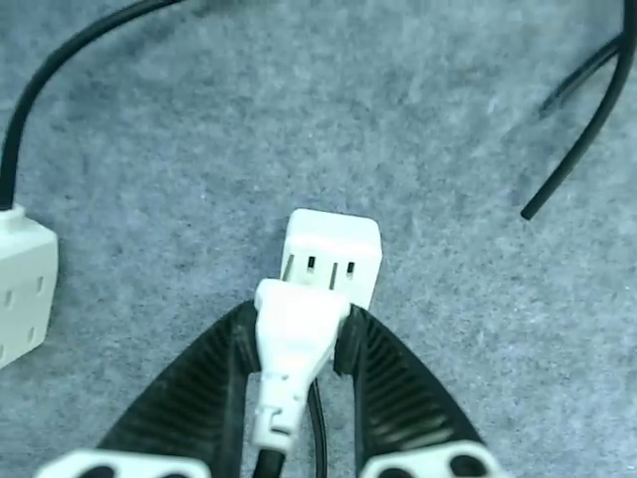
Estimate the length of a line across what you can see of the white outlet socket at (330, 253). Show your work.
Physical size ≈ 2.9 cm
Edge pixels: (285, 242), (379, 266)
Size in pixels = √((379 - 285)² + (266 - 242)²) = 97 px
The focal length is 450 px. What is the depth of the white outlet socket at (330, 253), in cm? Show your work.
Distance = focal length × physical size / size in pixels = 450 × 2.9 / 97 = 13.5 cm
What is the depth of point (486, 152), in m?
0.14
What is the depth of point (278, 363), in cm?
11.0
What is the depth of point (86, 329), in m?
0.17
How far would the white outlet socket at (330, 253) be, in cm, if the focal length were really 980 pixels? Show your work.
Distance = focal length × physical size / size in pixels = 980 × 2.9 / 97 = 29.3 cm
